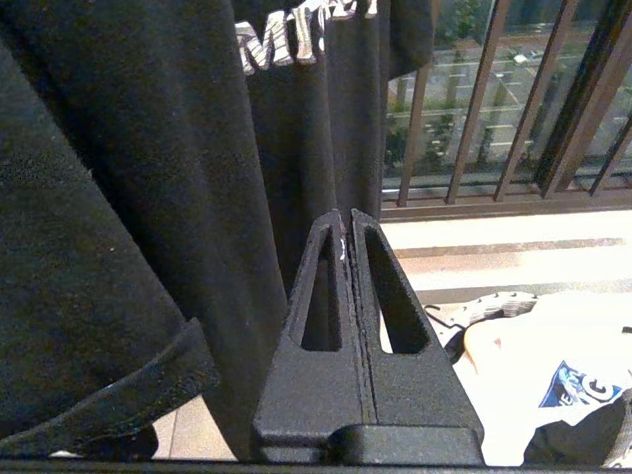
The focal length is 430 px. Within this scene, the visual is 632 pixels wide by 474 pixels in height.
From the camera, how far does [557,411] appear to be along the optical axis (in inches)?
28.22

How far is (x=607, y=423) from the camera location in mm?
725

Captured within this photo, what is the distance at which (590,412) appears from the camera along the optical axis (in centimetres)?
72.4

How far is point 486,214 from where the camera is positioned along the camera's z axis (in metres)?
1.30

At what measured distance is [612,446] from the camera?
71.1 cm

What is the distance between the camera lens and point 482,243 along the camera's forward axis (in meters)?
1.25

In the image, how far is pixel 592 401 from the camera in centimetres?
72.5

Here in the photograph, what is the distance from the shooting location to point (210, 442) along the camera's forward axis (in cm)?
112.0
